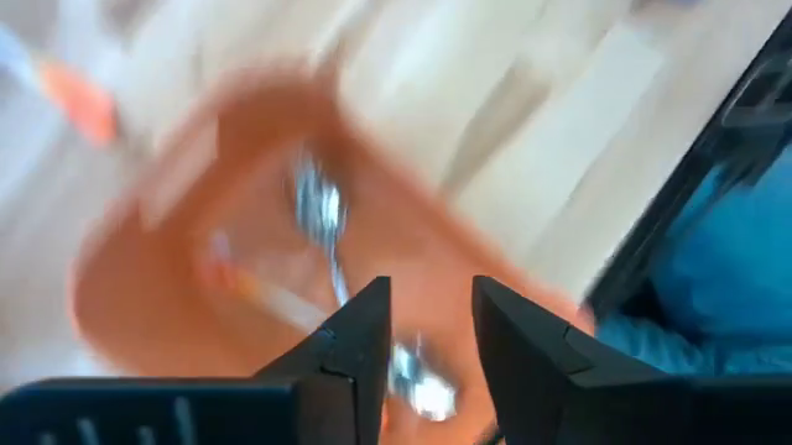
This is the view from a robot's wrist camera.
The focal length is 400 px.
Still short of the spoon located at (425,389) after the jaws advance 2 in straight ahead? Answer yes or no.
Answer: yes
In the eye-in-hand camera, how far vertically is the spoon located at (425,389) from the gripper's approach line? No need to be exact.
Answer: down by 5 in
